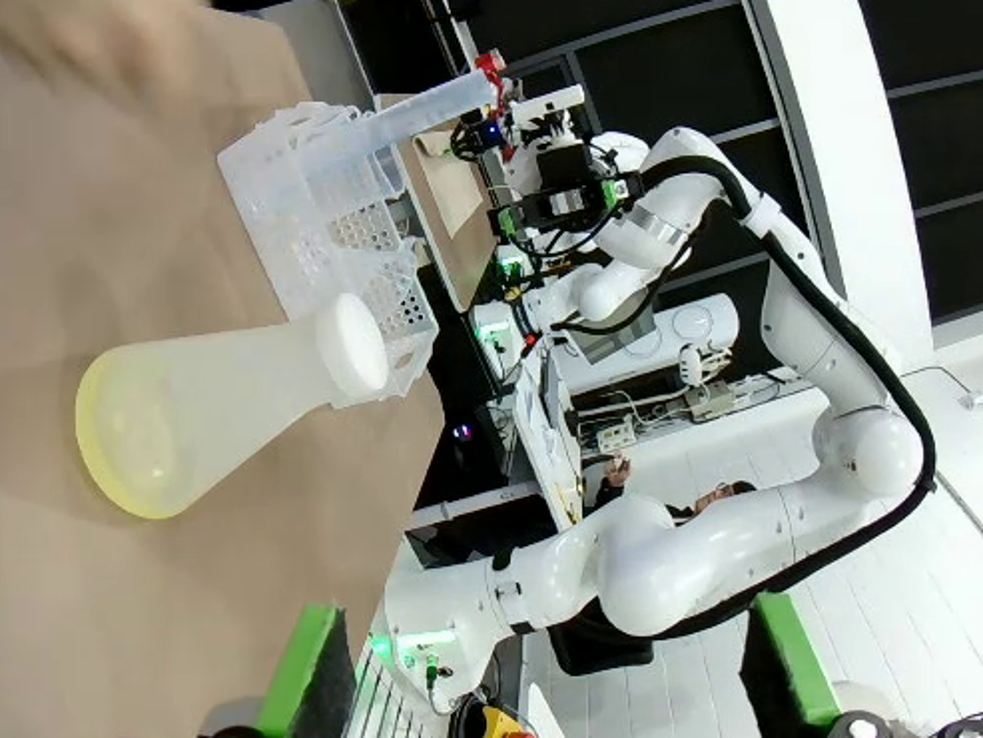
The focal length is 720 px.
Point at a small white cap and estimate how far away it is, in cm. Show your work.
Location: (347, 336)
Edges: (331, 303), (375, 391)
Apparent size = √((375 - 331)² + (391 - 303)²) = 98 px
Physical size ≈ 4.8 cm
Distance from the camera = focal length · physical size / apparent size = 720 · 4.8 / 98 = 35.3 cm
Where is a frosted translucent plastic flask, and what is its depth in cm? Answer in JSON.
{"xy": [176, 413], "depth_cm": 33.7}
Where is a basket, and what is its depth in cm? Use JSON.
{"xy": [308, 200], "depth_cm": 58.4}
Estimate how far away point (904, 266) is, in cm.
434.0
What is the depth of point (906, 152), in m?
4.08
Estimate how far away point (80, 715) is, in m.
0.28
